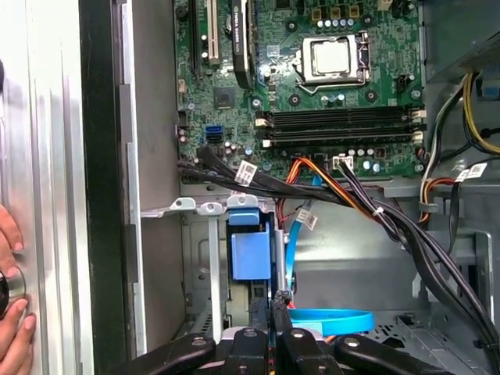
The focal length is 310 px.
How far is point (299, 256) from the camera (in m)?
0.328
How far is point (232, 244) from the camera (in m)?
0.174
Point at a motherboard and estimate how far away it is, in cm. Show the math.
Location: (285, 80)
Edges: (177, 89), (422, 89)
Size in pixels = 422 - 177 = 245 px
Real size ≈ 24.3 cm
Distance from the camera = focal length · real size / size in pixels = 310 · 24.3 / 245 = 30.7 cm
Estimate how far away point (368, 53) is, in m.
0.303
